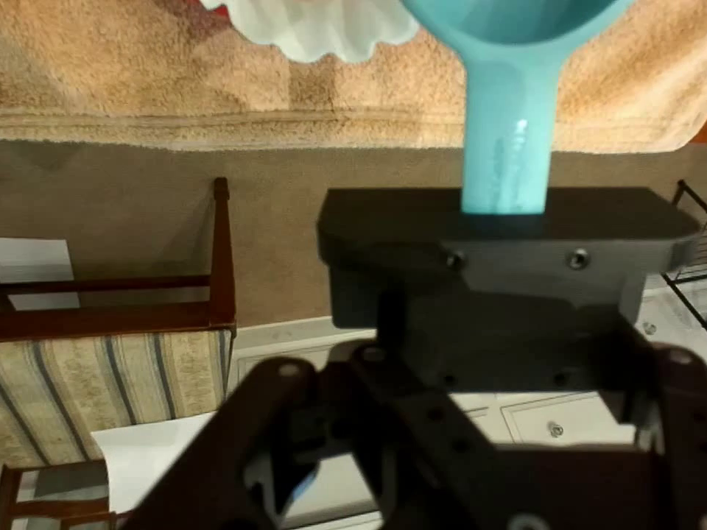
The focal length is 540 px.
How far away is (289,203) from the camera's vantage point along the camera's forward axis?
4.414 ft

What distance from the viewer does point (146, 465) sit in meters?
1.125

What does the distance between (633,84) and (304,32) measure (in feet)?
0.761

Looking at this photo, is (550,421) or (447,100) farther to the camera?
(550,421)

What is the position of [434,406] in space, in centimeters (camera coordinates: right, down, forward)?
(1.5, 2.6, 9.6)

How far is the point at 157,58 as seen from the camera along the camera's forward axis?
0.900ft

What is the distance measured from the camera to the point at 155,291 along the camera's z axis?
137.0 cm

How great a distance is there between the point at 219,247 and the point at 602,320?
1042mm

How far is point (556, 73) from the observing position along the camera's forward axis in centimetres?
12.6

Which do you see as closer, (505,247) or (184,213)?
(505,247)

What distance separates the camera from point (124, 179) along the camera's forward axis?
1.232 metres

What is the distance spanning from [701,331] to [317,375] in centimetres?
185.5

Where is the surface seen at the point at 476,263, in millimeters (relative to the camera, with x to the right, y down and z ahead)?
(30, 0, 128)

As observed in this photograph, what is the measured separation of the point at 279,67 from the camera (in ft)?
0.944

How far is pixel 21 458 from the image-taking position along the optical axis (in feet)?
3.702

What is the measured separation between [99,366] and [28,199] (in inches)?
19.51

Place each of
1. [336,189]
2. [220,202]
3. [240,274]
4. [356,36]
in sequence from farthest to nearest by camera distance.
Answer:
[240,274], [220,202], [356,36], [336,189]

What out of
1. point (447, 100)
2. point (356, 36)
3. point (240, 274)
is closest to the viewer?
point (356, 36)

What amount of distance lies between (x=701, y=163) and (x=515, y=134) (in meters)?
1.713

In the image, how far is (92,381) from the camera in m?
0.986

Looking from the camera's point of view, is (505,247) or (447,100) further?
(447,100)

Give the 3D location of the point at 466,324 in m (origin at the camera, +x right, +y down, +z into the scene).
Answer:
(0.029, 0.015, 0.135)

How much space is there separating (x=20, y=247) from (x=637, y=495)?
1462 mm
